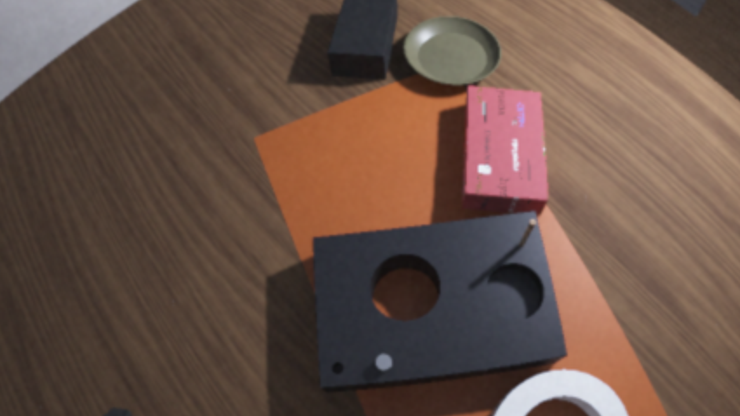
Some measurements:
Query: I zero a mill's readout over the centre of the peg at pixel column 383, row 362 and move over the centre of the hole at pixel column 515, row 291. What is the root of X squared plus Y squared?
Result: 11 centimetres.
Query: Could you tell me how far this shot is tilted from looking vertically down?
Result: 28 deg.
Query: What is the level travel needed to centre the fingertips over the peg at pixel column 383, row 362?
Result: 6 centimetres.
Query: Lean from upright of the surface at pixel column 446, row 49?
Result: 90 deg.
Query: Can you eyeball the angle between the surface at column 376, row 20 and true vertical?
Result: 90 deg.
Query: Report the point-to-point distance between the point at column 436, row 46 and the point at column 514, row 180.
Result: 20 centimetres.
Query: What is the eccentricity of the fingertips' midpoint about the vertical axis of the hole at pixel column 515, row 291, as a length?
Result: 16 centimetres.
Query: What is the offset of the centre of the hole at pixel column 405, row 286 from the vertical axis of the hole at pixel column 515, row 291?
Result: 9 centimetres.
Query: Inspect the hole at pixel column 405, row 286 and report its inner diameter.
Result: 5 centimetres.
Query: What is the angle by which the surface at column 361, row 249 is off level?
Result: 0 deg.
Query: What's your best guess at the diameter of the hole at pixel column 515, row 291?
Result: 5 centimetres.
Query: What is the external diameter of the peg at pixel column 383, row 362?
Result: 1 centimetre.
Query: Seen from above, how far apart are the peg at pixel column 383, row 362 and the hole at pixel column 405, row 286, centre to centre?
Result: 6 centimetres.
